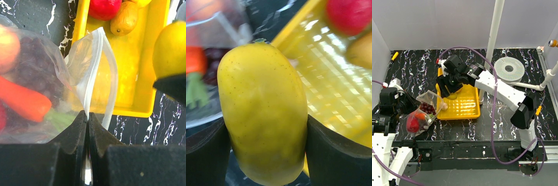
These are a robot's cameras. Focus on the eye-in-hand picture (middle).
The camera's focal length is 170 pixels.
(1) At what distance from the camera does the yellow fruit near column 263, row 96 appear?
A) 0.045 m B) 0.095 m C) 0.201 m D) 0.426 m
Solution: B
(2) At what distance from the camera does point column 341, row 31 appear?
A) 0.266 m B) 0.134 m
Solution: A
(3) At what distance from the camera does point column 308, row 142 appear?
A) 0.551 m B) 0.058 m C) 0.123 m D) 0.260 m
Solution: C
